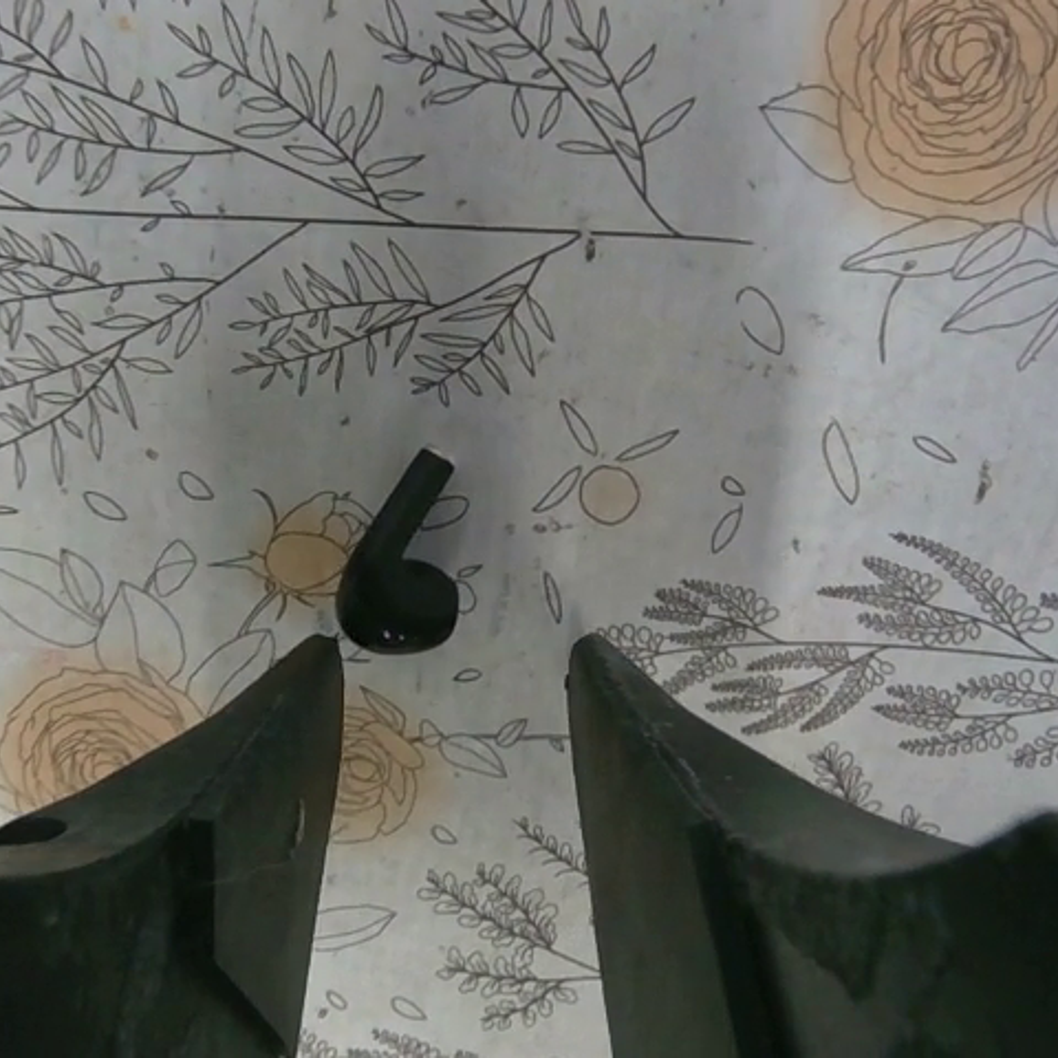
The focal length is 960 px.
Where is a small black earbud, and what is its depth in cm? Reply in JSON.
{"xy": [393, 589], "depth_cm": 14.7}
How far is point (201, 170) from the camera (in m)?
0.139
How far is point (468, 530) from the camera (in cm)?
15.0
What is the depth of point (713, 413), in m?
0.143
